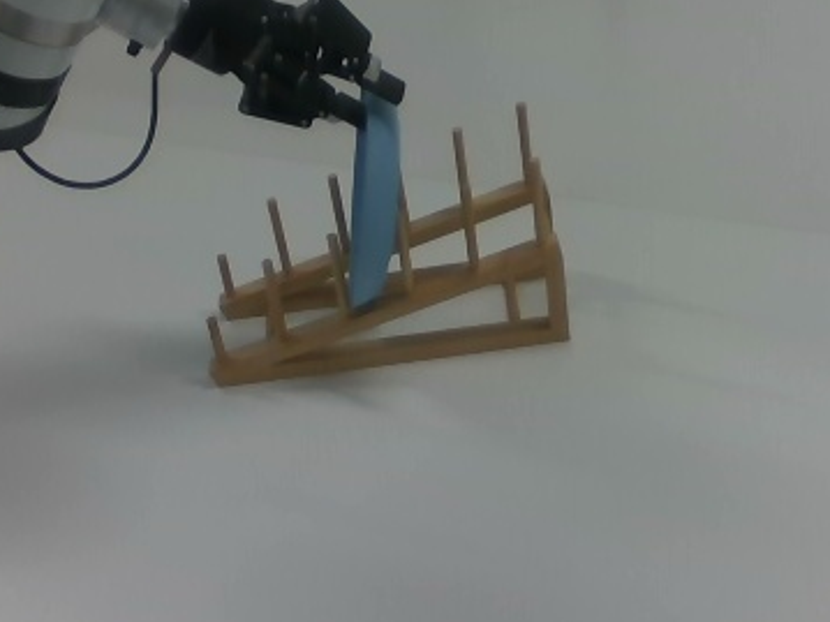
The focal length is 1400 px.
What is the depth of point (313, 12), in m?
1.01
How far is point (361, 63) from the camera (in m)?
1.05
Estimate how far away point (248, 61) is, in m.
1.06
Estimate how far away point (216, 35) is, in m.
1.01
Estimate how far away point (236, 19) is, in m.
1.01
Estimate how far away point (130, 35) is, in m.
1.02
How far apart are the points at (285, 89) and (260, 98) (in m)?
0.03
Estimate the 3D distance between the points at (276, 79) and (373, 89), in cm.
7.4
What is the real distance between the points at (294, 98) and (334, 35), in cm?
7.5
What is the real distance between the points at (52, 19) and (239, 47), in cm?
15.8
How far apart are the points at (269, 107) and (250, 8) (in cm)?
10.3
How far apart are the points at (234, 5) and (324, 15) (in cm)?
6.5
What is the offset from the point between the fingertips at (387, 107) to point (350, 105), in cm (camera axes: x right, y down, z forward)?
-2.9, -0.3, 0.8
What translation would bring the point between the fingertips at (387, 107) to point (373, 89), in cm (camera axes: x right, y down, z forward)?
-1.0, -1.1, -3.1
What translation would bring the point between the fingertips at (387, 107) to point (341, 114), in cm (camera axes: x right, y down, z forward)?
-3.6, 0.5, -0.1
